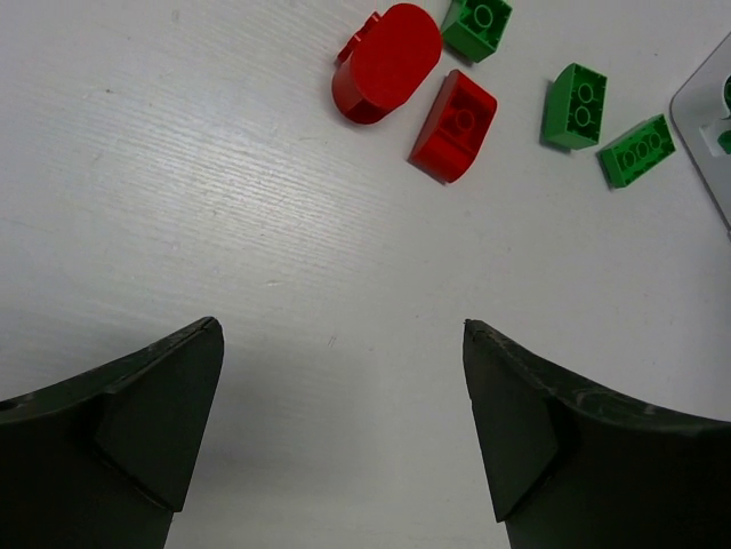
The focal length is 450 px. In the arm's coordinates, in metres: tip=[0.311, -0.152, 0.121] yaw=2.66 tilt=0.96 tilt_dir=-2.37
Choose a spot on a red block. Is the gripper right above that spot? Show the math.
Red block: at (455, 125)
Where the gripper would land: (269, 310)
Gap right in the picture ≈ 0.103 m
Gap up in the picture ≈ 0.109 m
Picture right, in the arm's axes = (cos(yaw), sin(yaw)) = (cos(2.66), sin(2.66)) = (-0.886, 0.463)
Picture up, in the arm's axes = (-sin(yaw), cos(yaw)) = (-0.463, -0.886)
Move = gap right × picture right + gap up × picture up = 0.103 × (-0.886, 0.463) + 0.109 × (-0.463, -0.886) = (-0.142, -0.049) m
Goal = tip + move = (0.311, -0.152) + (-0.142, -0.049) = (0.169, -0.201) m
Distance to move = √((-0.142)² + (-0.049)²) = 0.150 m
Lined up (within 0.02 m)? 0.150 ≥ 0.02, so no
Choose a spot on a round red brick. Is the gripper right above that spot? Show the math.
Round red brick: at (386, 62)
Where the gripper would land: (269, 310)
Gap right in the picture ≈ 0.052 m
Gap up in the picture ≈ 0.131 m
Picture right, in the arm's axes = (cos(yaw), sin(yaw)) = (cos(2.66), sin(2.66)) = (-0.886, 0.463)
Picture up, in the arm's axes = (-sin(yaw), cos(yaw)) = (-0.463, -0.886)
Move = gap right × picture right + gap up × picture up = 0.052 × (-0.886, 0.463) + 0.131 × (-0.463, -0.886) = (-0.107, -0.092) m
Goal = tip + move = (0.311, -0.152) + (-0.107, -0.092) = (0.204, -0.244) m
Distance to move = √((-0.107)² + (-0.092)²) = 0.141 m
Lined up (within 0.02 m)? 0.141 ≥ 0.02, so no
